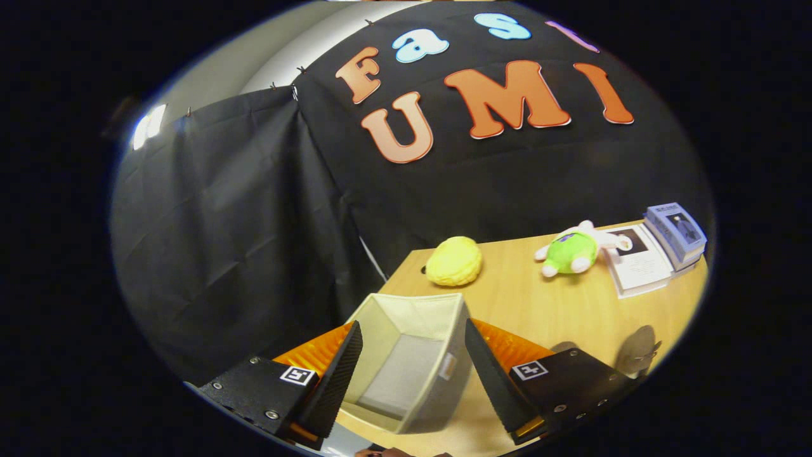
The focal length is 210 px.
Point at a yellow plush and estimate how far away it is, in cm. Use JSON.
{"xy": [453, 260], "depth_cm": 52.9}
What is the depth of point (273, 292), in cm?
67.7
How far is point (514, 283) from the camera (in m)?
0.478
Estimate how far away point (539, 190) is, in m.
0.605
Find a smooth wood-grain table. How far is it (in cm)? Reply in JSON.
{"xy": [558, 311], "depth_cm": 33.0}
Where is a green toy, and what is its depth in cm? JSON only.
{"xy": [571, 252], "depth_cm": 35.0}
